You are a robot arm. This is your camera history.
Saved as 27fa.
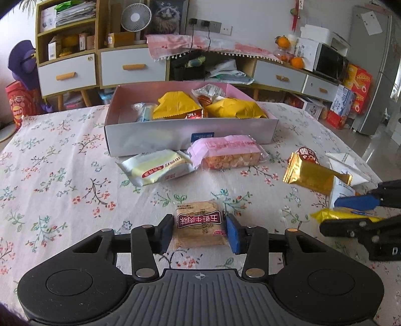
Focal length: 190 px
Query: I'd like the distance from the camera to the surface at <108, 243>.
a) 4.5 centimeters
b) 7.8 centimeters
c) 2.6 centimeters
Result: b
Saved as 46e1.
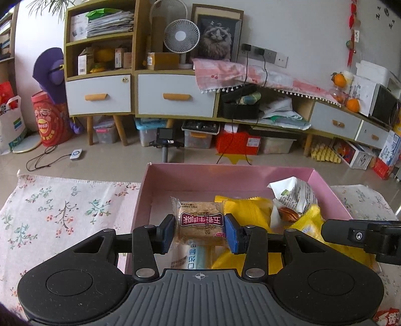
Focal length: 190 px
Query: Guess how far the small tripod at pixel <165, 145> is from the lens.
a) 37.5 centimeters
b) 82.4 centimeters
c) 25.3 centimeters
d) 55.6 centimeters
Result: b
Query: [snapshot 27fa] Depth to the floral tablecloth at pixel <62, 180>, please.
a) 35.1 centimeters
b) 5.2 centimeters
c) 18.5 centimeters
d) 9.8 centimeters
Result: c
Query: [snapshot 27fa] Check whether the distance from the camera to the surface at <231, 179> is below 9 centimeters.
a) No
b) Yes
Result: a
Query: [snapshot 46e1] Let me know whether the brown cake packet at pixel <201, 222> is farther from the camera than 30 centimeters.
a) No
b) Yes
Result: a
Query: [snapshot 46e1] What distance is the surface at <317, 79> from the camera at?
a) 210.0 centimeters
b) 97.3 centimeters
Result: b
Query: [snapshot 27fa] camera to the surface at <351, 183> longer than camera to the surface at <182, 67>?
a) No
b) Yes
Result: a
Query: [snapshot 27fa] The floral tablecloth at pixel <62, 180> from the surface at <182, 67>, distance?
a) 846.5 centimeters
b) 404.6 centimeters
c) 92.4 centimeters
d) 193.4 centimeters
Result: c
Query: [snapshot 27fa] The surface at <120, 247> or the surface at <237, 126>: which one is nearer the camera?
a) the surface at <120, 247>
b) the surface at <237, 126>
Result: a
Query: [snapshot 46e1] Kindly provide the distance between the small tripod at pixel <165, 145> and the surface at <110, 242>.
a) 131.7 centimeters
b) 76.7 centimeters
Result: b
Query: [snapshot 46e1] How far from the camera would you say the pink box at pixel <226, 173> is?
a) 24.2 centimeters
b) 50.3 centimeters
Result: a
